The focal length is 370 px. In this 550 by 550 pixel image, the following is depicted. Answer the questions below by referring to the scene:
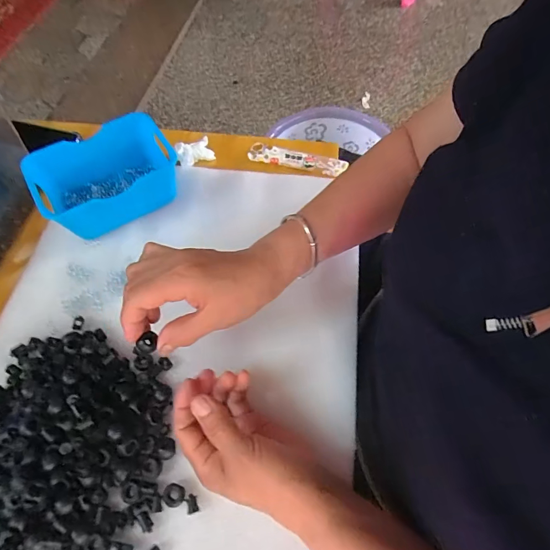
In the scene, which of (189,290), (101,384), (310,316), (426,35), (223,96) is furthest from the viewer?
(426,35)

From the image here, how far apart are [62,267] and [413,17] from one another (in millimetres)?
1772

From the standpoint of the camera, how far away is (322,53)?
1.46m

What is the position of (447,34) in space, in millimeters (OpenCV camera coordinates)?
(693, -966, 1497)

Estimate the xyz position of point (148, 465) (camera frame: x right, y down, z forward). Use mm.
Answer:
(-109, 162, 319)

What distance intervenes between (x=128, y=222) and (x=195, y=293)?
212 mm

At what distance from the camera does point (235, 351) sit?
1.222 ft

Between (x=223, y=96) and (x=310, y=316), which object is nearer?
(x=310, y=316)

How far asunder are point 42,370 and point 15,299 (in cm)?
11.0

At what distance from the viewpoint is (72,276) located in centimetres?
41.1

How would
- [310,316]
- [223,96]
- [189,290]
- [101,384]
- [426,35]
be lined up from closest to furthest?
[189,290] < [101,384] < [310,316] < [223,96] < [426,35]

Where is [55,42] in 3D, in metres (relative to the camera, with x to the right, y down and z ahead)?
(-0.887, -0.938, 1.507)

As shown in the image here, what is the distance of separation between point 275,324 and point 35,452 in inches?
9.06

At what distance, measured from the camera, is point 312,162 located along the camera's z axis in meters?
0.50

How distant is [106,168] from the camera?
1.515 feet

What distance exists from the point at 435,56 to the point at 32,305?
5.283 ft

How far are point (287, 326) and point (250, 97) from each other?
1172 mm

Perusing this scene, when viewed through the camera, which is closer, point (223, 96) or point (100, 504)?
point (100, 504)

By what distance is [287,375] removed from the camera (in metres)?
0.37

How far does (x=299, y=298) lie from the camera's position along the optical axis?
1.295ft

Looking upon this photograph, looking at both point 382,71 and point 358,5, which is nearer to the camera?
point 382,71

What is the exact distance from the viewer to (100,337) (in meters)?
0.38

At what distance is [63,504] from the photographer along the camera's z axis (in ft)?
0.97
